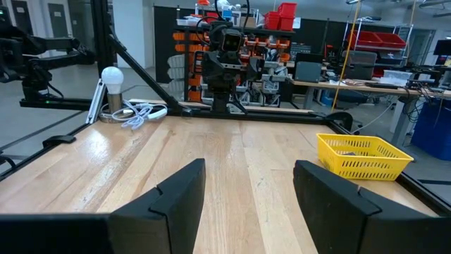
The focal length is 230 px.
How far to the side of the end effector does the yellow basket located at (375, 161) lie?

0.269 m right

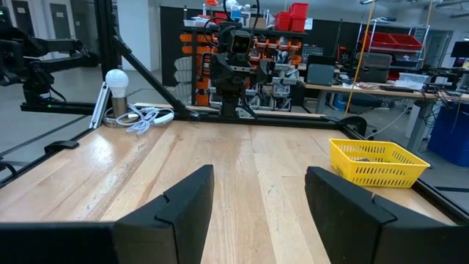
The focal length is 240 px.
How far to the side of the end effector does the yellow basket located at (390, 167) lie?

0.269 m right

